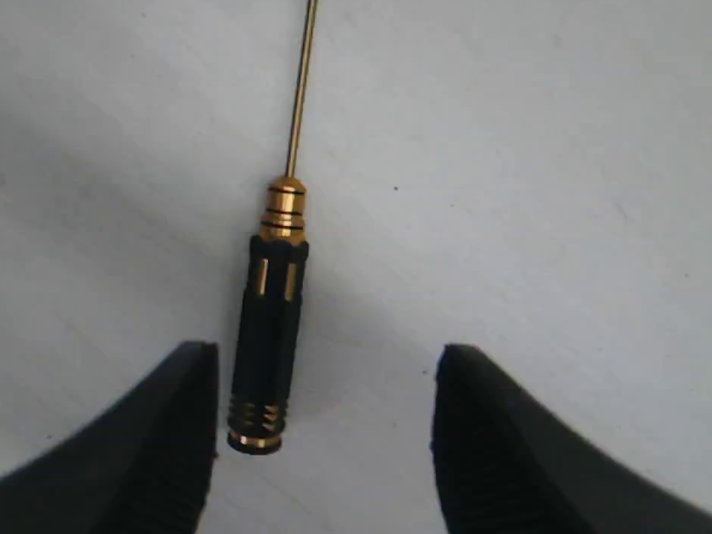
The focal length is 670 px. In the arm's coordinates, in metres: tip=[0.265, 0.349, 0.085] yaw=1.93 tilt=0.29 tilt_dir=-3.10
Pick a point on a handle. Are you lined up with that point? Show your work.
Handle: pixel (270, 330)
Going straight down, the gripper lands at: (295, 299)
Error right in the image ≈ -0.008 m
Error up in the image ≈ -0.010 m
Image right, in the arm's axes = (cos(yaw), sin(yaw)) = (cos(1.93), sin(1.93)) = (-0.352, 0.936)
Image up, in the arm's axes = (-sin(yaw), cos(yaw)) = (-0.936, -0.352)
Move = error right * image right + error up * image up = -0.008 * (-0.352, 0.936) + (-0.010) * (-0.936, -0.352) = (0.012, -0.004) m
Goal = tip + move = (0.265, 0.349) + (0.012, -0.004) = (0.277, 0.345) m
Distance to move = sqrt(0.012^2 + (-0.004)^2) = 0.013 m
Lined up (within 0.02 m)? 0.013 < 0.02, so yes
